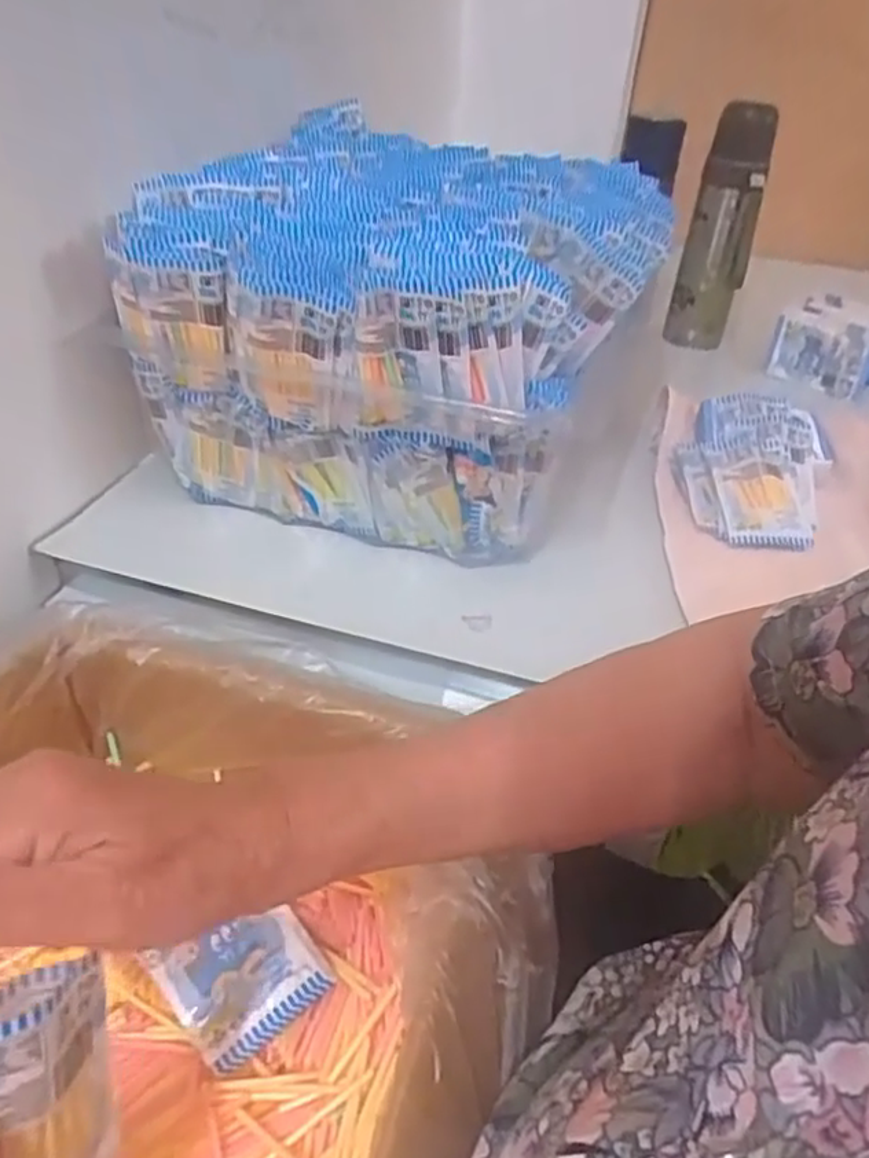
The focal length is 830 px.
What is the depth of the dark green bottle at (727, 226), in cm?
92.8
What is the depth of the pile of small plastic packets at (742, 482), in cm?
67.6
